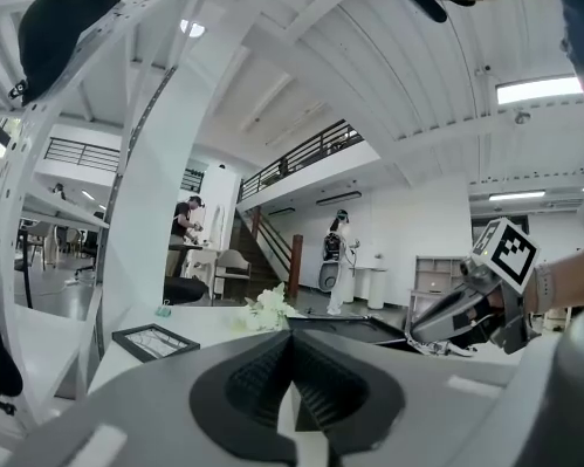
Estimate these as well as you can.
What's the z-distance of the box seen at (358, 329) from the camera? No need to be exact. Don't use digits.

One foot.

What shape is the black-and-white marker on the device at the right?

The marker is square.

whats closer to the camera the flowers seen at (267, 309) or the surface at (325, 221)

The flowers seen at (267, 309).

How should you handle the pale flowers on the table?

Gently, without crushing the petals.

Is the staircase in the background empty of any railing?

No, the staircase has a railing.

